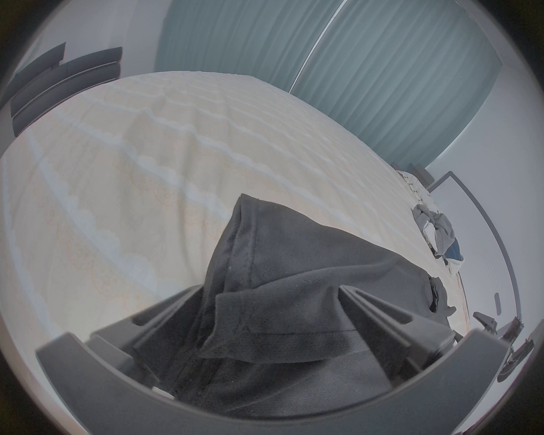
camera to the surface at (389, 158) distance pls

~1226 mm

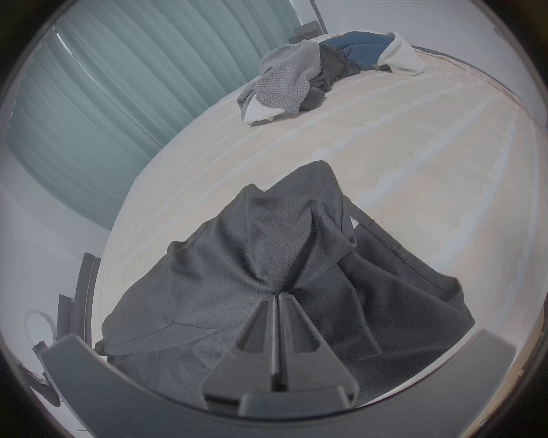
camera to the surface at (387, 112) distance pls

~150 mm

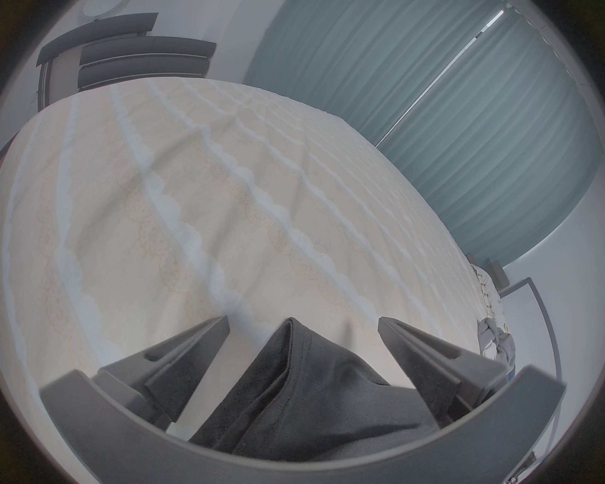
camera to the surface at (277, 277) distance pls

~113 mm

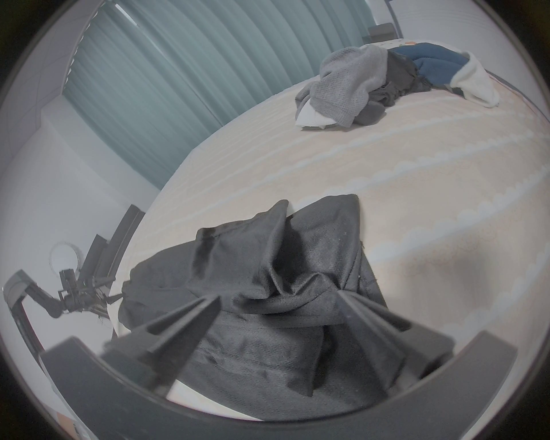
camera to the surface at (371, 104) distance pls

~168 mm

